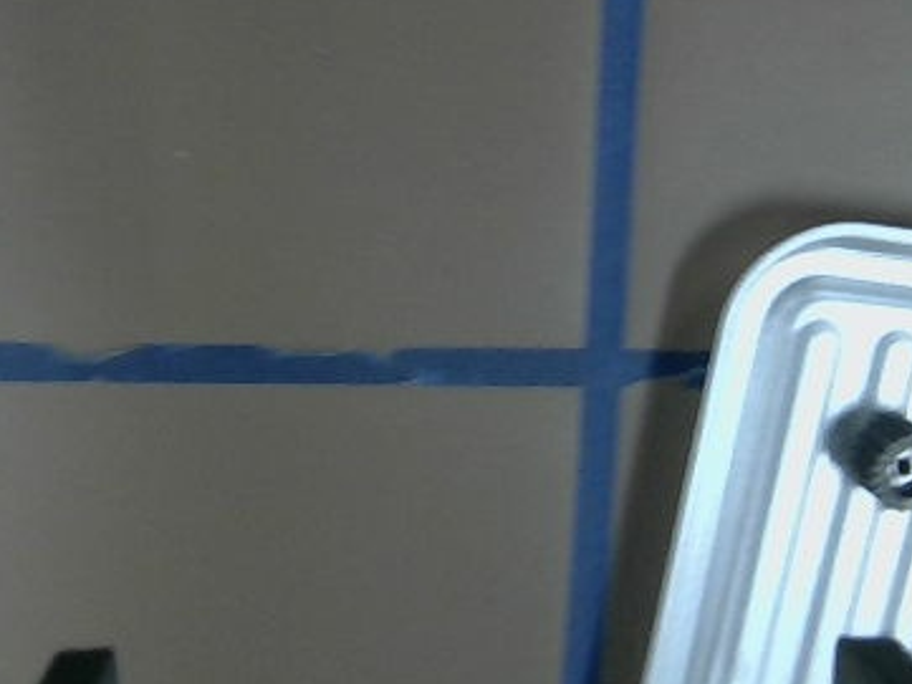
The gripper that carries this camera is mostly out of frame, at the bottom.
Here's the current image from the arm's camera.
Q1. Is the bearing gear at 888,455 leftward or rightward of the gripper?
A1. The answer is right.

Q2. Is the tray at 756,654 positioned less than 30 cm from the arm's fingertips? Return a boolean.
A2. true

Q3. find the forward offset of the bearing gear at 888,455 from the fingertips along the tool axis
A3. The bearing gear at 888,455 is 0.122 m ahead.

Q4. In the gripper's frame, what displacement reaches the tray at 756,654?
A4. Move the gripper 0.084 m to the right, 0.063 m down and 0.136 m forward.

